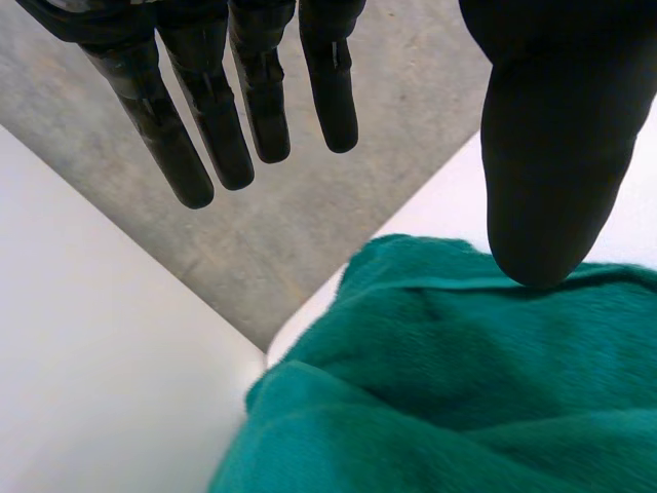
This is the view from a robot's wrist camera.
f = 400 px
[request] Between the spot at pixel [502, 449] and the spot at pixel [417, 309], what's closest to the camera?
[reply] spot at pixel [502, 449]
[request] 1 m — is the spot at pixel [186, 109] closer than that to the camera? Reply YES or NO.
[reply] YES.
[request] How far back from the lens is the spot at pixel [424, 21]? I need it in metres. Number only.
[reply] 0.493
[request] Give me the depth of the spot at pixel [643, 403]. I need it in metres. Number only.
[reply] 0.141
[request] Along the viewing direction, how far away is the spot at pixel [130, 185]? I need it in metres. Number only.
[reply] 0.467
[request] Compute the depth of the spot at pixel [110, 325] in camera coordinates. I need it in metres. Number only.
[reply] 0.346
